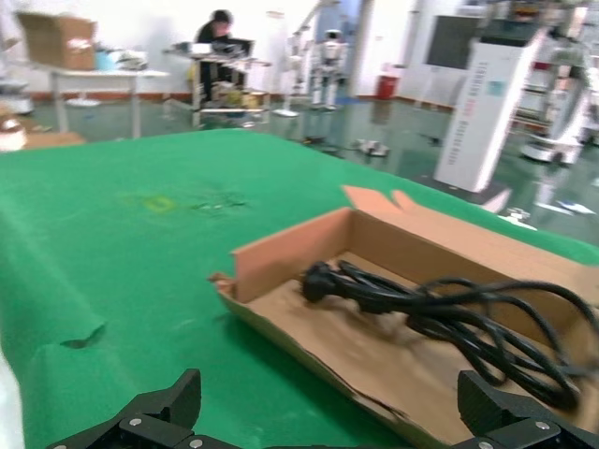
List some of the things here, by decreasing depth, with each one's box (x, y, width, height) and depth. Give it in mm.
red bucket: [376, 75, 22, 25], 6912 mm
black monitor: [426, 16, 54, 53], 6317 mm
white humanoid robot: [312, 30, 35, 80], 5896 mm
black monitor: [228, 38, 26, 19], 4406 mm
brown cardboard box: [18, 12, 78, 58], 2229 mm
white kiosk stand: [419, 20, 127, 192], 2045 mm
brown cardboard box: [24, 132, 61, 18], 1673 mm
open cardboard box: [214, 187, 385, 260], 274 mm
black power cable: [302, 261, 297, 149], 261 mm

